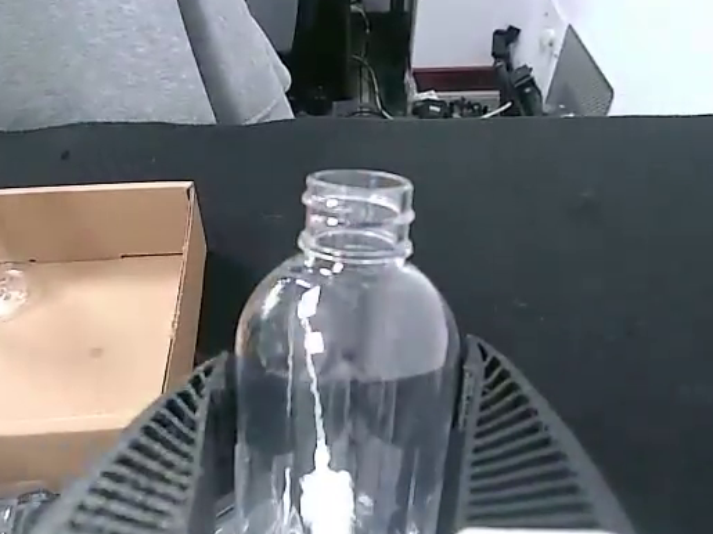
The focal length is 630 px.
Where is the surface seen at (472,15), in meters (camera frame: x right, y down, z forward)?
(0.284, -0.616, 1.556)

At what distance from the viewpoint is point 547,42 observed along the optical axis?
1.402 meters

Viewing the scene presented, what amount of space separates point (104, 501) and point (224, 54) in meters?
0.459

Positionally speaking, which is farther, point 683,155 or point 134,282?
point 683,155

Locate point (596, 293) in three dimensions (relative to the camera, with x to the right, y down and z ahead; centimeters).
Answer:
(12.8, 1.4, 34.4)

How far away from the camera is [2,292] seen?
1.129ft

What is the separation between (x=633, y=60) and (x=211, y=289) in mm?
953

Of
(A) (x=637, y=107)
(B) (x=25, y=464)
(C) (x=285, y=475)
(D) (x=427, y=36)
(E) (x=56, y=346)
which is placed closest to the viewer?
(C) (x=285, y=475)

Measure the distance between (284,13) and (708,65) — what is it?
56.9cm

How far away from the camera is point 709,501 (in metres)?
0.266

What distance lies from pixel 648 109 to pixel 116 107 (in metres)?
0.845

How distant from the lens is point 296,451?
116 mm

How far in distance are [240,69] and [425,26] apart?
1.185m

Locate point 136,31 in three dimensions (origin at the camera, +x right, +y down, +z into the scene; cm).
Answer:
(-15.9, -17.1, 44.9)

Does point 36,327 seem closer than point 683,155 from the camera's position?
Yes

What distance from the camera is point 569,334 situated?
1.069 feet

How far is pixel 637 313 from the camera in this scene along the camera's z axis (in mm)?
335

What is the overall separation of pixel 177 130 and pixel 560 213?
0.273 m

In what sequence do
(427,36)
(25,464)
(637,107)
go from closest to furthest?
1. (25,464)
2. (637,107)
3. (427,36)

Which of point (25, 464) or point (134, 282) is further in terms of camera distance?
point (134, 282)

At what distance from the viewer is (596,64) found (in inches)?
46.67

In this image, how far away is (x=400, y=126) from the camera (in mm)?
456

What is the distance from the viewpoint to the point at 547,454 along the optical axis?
9.7 centimetres
